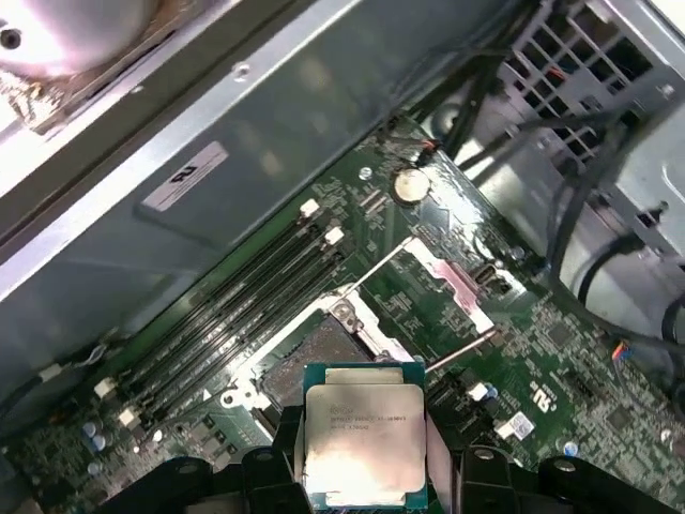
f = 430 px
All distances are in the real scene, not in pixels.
Pixel 29,140 and pixel 595,222 are 14 in apart.
Comparing how far pixel 669,119 and pixel 365,250 are from the camera, the nearer is pixel 669,119.
The picture puts pixel 47,420 at a depth of 9 in.
Pixel 398,165 is at a depth of 10 in.
The range from the camera to pixel 29,140 is 11 in.
The estimated depth of pixel 595,222 from the camera is 10 in.
Along the camera's viewing axis, pixel 307,198 is 10 in out.
